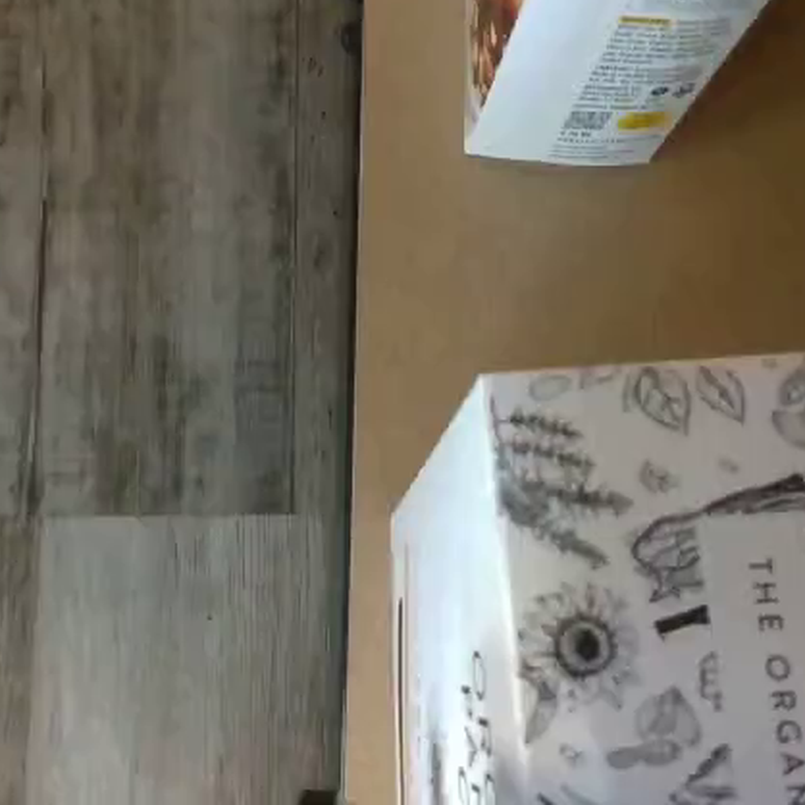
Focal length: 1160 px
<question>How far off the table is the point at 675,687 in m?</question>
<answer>It's 0.186 meters up.</answer>
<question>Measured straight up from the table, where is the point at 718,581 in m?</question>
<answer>Its height is 0.186 meters.</answer>
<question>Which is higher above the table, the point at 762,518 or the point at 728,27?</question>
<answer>The point at 762,518 is higher.</answer>
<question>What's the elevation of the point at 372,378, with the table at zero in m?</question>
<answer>It's 0.000 meters up.</answer>
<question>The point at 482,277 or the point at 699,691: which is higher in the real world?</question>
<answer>It's the point at 699,691.</answer>
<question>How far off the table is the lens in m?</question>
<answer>The camera is at 0.329 meters.</answer>
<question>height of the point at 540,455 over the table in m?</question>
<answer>Its height is 0.183 meters.</answer>
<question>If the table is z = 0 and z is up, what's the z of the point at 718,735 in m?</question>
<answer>It's 0.187 meters up.</answer>
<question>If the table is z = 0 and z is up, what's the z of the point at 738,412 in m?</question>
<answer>It's 0.185 meters up.</answer>
